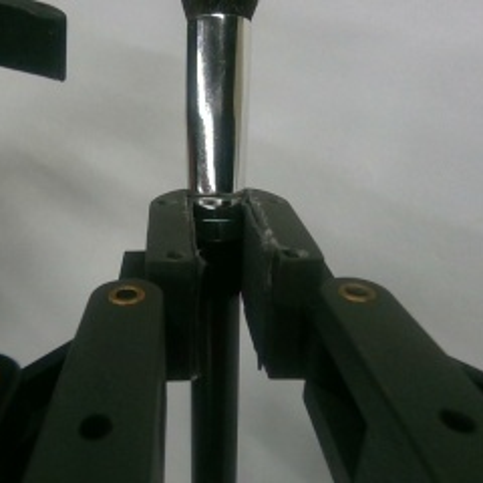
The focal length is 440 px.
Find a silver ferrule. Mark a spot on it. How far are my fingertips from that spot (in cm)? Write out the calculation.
Where the fingertips would meet: at (219, 266), depth ≈ 11.2 cm
Silver ferrule: at (218, 33), depth ≈ 8.0 cm
Forward = object depth − fingertip depth = 8.0 − 11.2 = -3.2 cm
Right of the fingertips ≈ -0.3 cm
Down from the fingertips ≈ -4.5 cm
Distance = √(forward² + right² + down²) = √((-3.2)² + (-0.3)² + (-4.5)²) = 5.5 cm
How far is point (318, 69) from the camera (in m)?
0.20
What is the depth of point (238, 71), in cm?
8.1
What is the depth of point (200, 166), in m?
0.09
